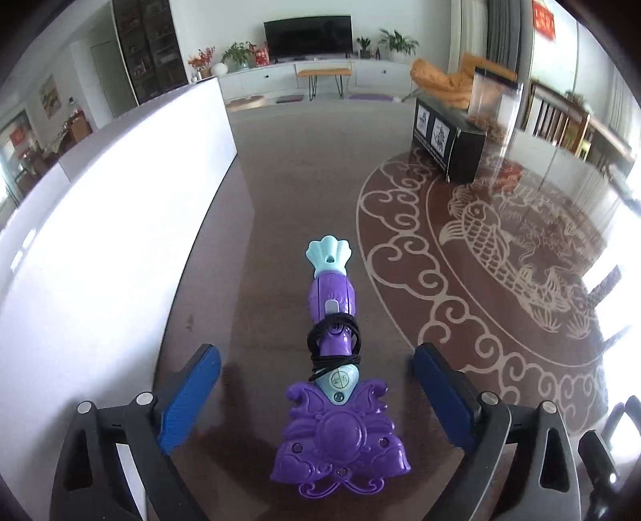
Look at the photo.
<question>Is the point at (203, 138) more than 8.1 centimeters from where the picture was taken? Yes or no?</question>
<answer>yes</answer>
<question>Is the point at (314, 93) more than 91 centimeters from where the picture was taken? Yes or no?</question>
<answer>yes</answer>
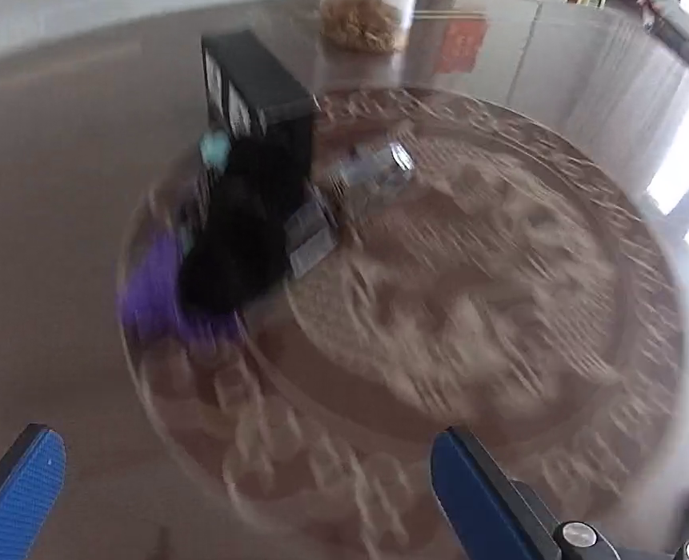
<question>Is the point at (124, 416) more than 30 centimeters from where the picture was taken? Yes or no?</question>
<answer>no</answer>
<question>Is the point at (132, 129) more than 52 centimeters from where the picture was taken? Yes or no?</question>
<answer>no</answer>
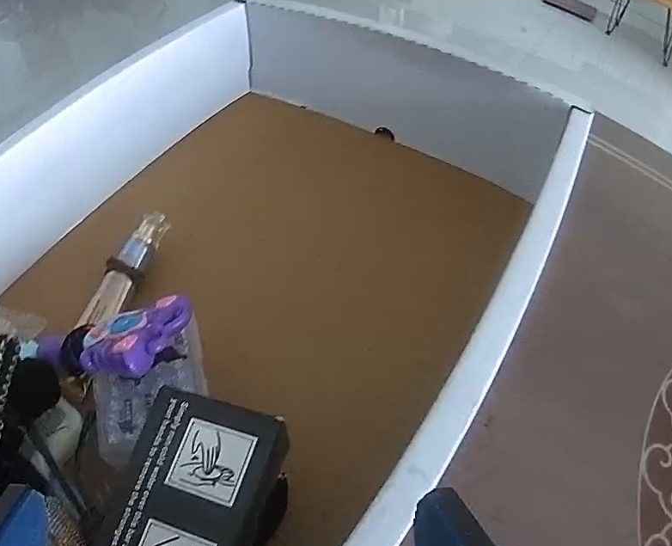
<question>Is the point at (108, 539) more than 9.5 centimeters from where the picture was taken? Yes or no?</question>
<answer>yes</answer>
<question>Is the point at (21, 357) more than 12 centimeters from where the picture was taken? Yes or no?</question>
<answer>yes</answer>
